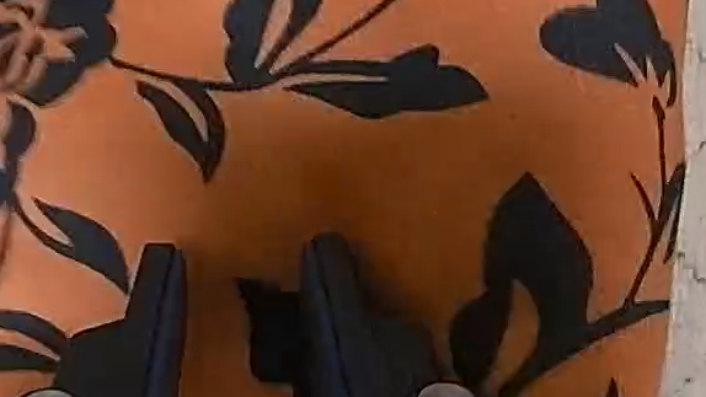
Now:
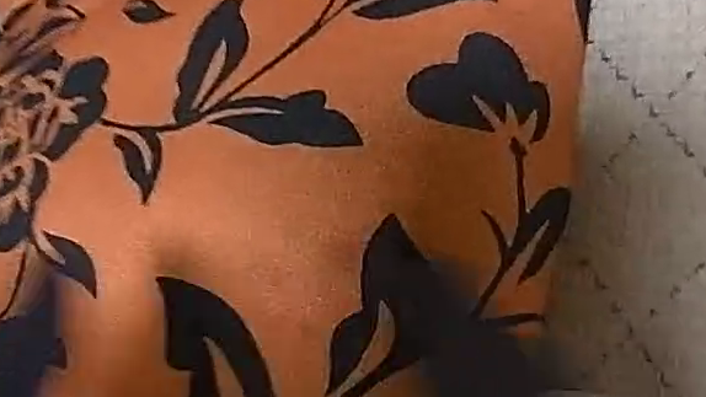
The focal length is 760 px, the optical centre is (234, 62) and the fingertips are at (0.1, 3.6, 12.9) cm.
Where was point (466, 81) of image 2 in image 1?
[606, 29]
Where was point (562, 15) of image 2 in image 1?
out of view
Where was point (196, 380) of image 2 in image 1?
[296, 393]
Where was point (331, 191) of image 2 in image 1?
[451, 155]
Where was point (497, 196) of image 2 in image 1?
[644, 159]
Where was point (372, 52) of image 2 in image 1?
out of view
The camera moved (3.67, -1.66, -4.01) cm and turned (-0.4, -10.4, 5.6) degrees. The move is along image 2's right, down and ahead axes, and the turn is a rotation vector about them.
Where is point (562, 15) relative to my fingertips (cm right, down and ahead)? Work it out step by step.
Match in image 1: out of view, so can't triangulate
Depth by eye ≈ 15.3 cm
Right of the camera ≈ 7.1 cm
Down from the camera ≈ -1.0 cm
Offset = (right, down, depth) - fingertips = (7.1, -1.0, 15.3) - (0.1, 3.6, 12.9) = (7.0, -4.6, 2.4) cm
If I closed now, would that point be between the fingertips? no
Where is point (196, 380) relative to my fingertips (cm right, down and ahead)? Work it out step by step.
Match in image 1: (296, 393)
Lens distortion: noticeable, but triangulation still works here
With the camera's turn undone = (296, 393) rotated by (0.4, 10.4, -5.6) degrees = (471, 384)
Shift in x = 471 - 196 = 275 px
Pixels from centre = 471 - 234 = 237 px
Depth = (focal length · move right - pixels from centre · move ahead) / shift = (760 · 3.67 - 237 · (-4.01)) / 275 = (2789.2 - (-950.37)) / 275 = 3739.57 / 275 = 13.6 cm
Right of the camera ≈ -0.7 cm
Down from the camera ≈ 6.1 cm
Offset = (right, down, depth) - fingertips = (-0.7, 6.1, 13.6) - (0.1, 3.6, 12.9) = (-0.8, 2.5, 0.7) cm
If I closed now, would that point be between the fingertips? no
